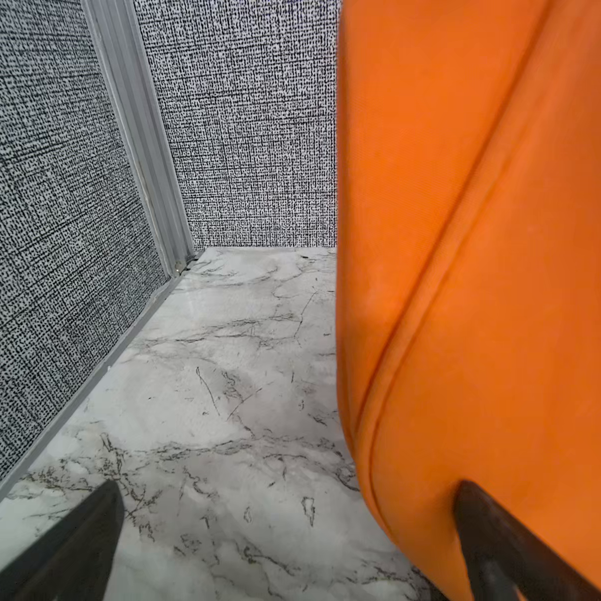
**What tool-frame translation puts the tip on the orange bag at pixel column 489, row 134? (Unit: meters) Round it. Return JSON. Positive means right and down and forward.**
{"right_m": 0.04, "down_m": -0.09, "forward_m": 0.02}

